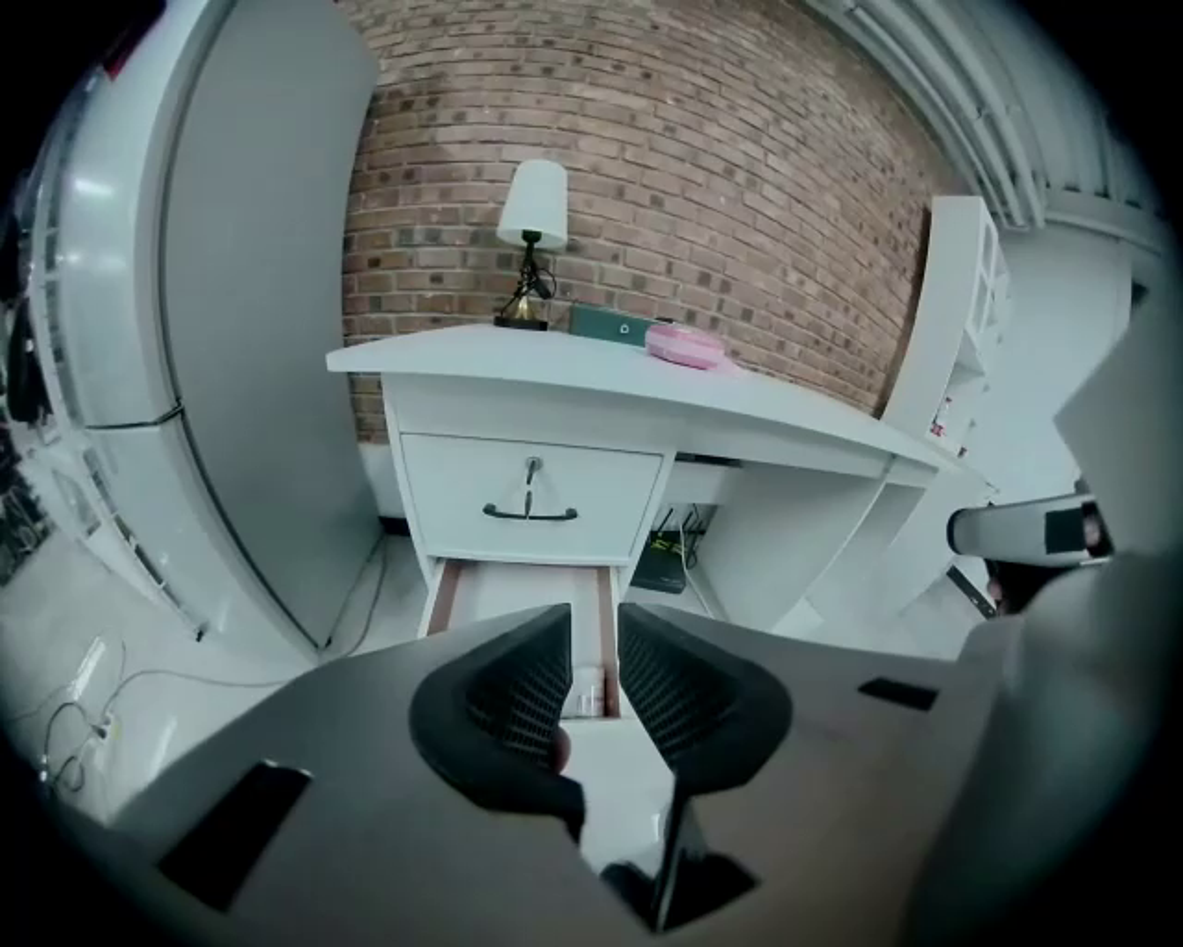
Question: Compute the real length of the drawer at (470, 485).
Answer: 31.9 centimeters

